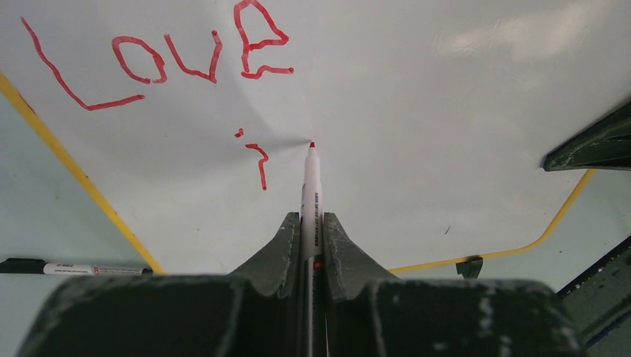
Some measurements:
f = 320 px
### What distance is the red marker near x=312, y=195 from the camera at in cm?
14.5 cm.

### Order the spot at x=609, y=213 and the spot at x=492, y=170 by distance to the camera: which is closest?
The spot at x=492, y=170.

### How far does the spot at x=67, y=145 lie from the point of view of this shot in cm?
18.3 cm.

